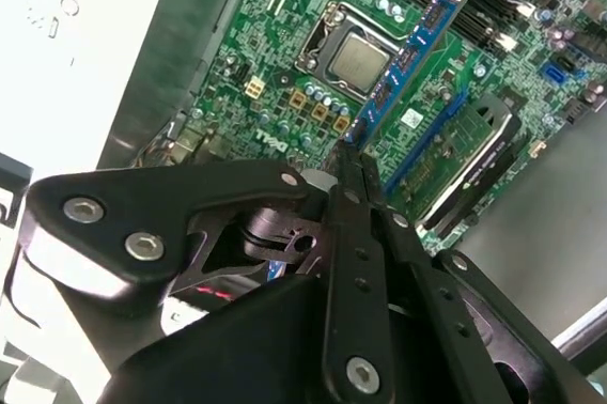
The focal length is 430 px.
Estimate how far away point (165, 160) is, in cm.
29.0
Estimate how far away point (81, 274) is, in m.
0.069
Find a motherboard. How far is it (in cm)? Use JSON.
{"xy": [328, 13], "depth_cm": 27.8}
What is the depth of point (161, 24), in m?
0.167
